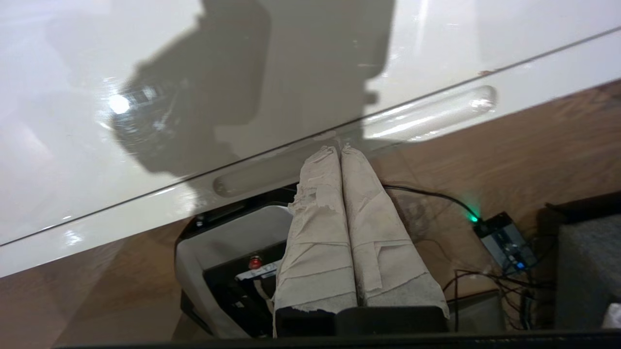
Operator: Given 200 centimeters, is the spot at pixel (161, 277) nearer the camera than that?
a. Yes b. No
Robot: a.
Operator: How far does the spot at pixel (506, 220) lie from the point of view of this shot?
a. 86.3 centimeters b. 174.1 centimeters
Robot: a.
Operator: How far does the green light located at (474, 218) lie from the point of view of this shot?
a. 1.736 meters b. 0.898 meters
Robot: b.
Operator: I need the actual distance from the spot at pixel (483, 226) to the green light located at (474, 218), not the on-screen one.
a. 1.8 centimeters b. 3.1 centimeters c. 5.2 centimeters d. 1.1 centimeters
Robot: b.
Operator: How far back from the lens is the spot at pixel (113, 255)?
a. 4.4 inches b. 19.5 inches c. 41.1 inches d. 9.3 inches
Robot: c.
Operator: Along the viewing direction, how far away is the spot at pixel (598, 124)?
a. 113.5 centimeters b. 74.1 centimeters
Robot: b.
